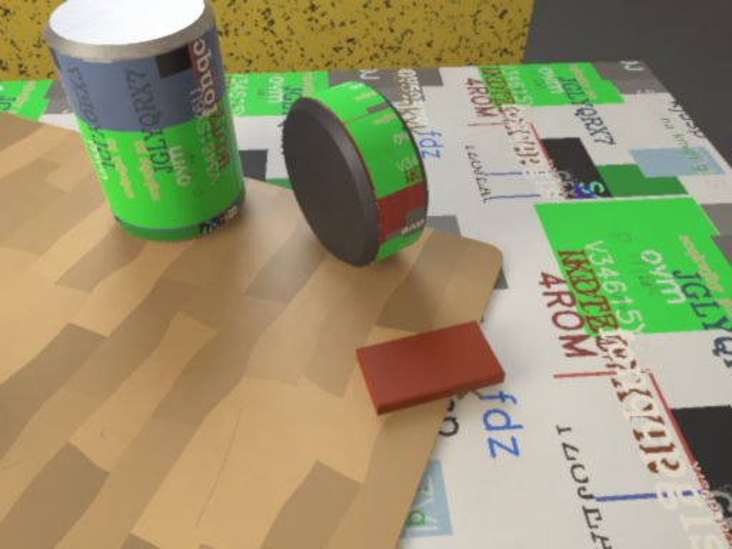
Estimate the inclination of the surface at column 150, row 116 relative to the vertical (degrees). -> Approx. 0°
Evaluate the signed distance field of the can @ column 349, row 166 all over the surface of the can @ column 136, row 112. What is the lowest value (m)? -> Approx. 0.03 m
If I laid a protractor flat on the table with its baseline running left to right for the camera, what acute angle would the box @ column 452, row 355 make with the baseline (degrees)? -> Approx. 17°
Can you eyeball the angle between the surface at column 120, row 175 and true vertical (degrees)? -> Approx. 0°
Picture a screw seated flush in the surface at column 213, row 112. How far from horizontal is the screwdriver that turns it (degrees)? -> Approx. 0°
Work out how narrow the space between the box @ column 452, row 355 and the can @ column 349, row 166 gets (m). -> Approx. 0.04 m
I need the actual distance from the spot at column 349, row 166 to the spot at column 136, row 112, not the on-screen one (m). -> Approx. 0.10 m
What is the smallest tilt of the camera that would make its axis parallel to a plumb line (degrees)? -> Approx. 44°
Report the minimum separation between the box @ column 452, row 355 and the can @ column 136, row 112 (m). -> Approx. 0.11 m
